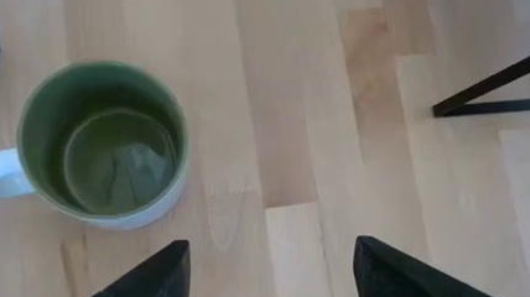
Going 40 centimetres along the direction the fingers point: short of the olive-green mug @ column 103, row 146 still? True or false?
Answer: false
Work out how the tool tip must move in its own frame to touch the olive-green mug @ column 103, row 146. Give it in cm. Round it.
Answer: left: 11 centimetres, down: 2 centimetres and forward: 21 centimetres
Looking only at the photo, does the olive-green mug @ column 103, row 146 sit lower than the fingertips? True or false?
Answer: false
